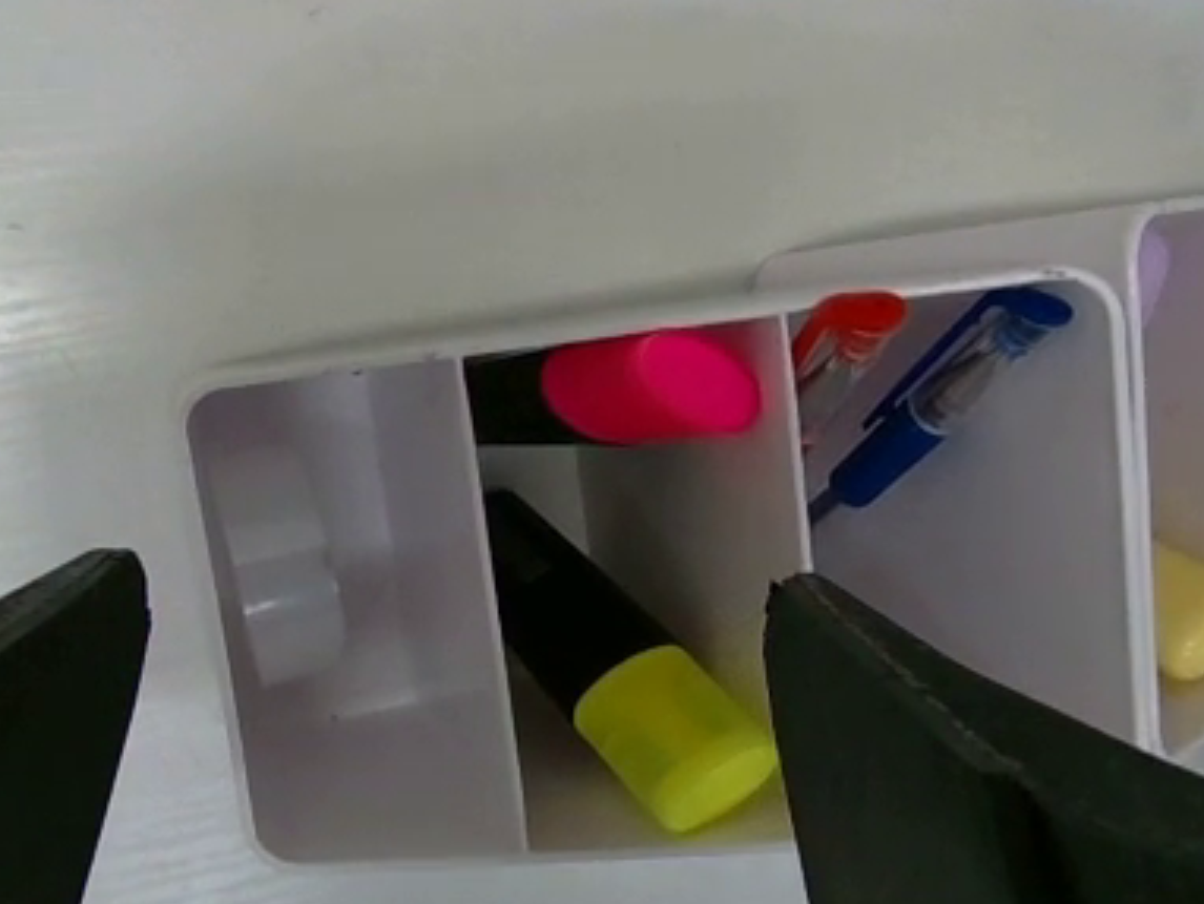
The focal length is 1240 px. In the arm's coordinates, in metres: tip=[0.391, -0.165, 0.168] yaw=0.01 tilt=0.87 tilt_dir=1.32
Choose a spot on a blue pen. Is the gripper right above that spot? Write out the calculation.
Blue pen: at (1013, 319)
Going straight down, the gripper lands at: (306, 497)
Gap right in the picture ~ 0.104 m
Gap up in the picture ~ 0.036 m
Picture right, in the arm's axes = (cos(yaw), sin(yaw)) = (cos(0.01), sin(0.01)) = (1.000, 0.010)
Picture up, in the arm's axes = (-sin(yaw), cos(yaw)) = (-0.010, 1.000)
Move = gap right * picture right + gap up * picture up = 0.104 * (1.000, 0.010) + 0.036 * (-0.010, 1.000) = (0.104, 0.037) m
New position = tip + move = (0.391, -0.165) + (0.104, 0.037) = (0.495, -0.128) m
Distance to move = sqrt(0.104**2 + 0.037**2) = 0.110 m
Lined up (within 0.02 m)? 0.110 >= 0.02, so no
